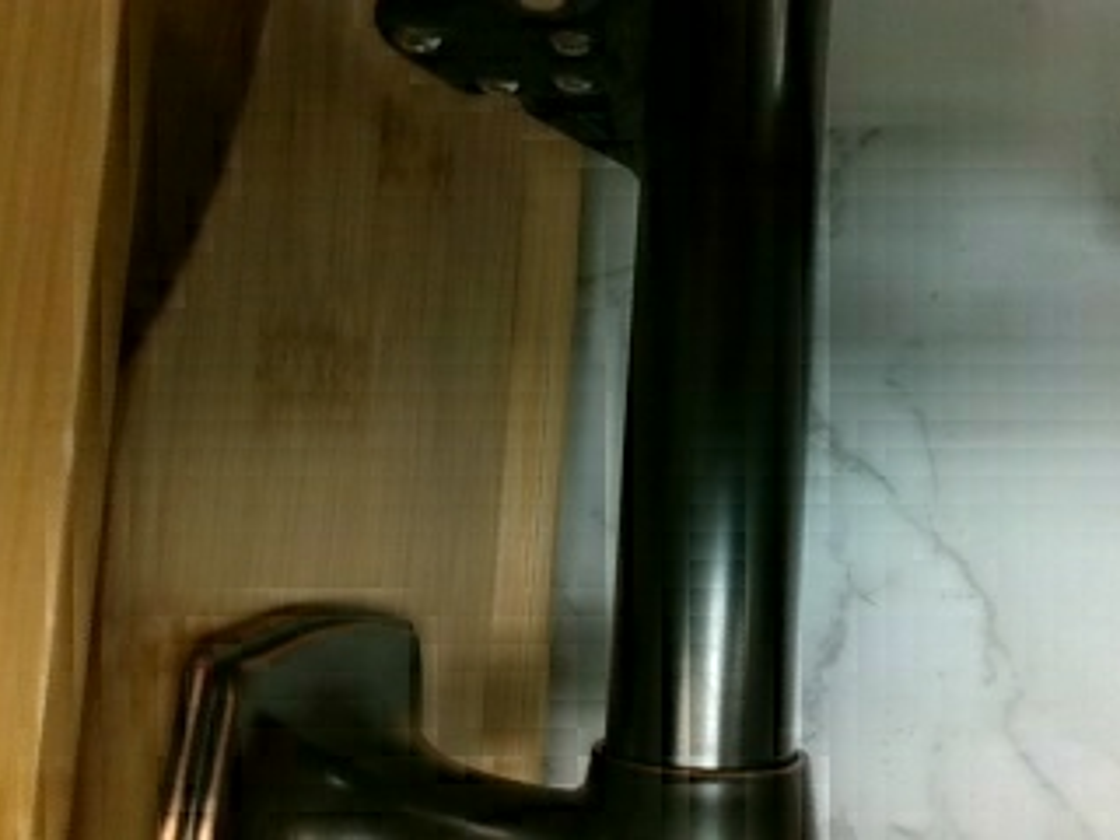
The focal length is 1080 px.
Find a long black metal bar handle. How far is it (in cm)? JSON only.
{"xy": [701, 712], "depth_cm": 11.7}
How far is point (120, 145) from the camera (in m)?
0.09
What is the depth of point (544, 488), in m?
0.20
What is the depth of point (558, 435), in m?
0.20
